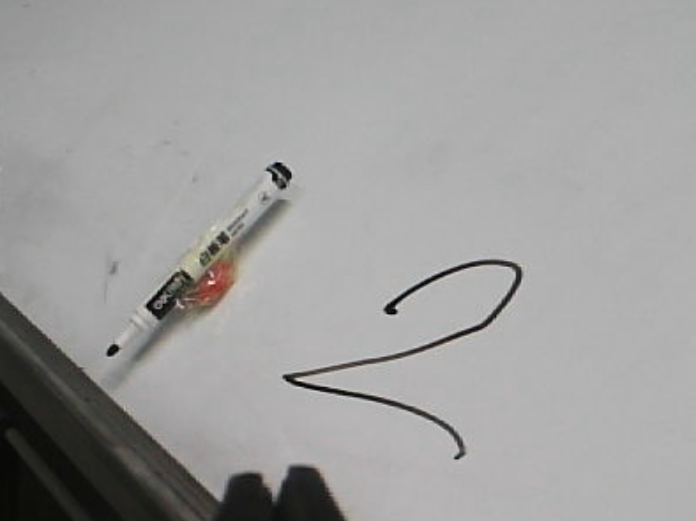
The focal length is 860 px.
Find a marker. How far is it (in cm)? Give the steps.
Position in the image: (260, 198)
Edges: (108, 355), (286, 169)
Span in the image = √((286 - 108)² + (355 - 169)²) = 257 px
Real span ≈ 13.6 cm
Distance from the camera = focal length × real span / span in the image = 860 × 13.6 / 257 = 45.5 cm
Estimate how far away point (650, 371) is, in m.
0.331
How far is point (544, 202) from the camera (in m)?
0.399
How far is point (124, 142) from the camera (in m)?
0.592
